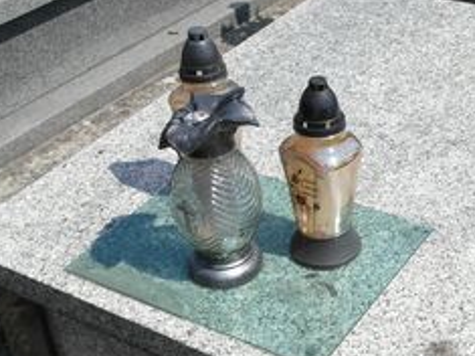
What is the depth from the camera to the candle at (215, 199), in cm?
139.7
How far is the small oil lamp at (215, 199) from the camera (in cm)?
139.7
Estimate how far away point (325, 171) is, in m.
1.365
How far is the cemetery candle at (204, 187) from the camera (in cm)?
139.7
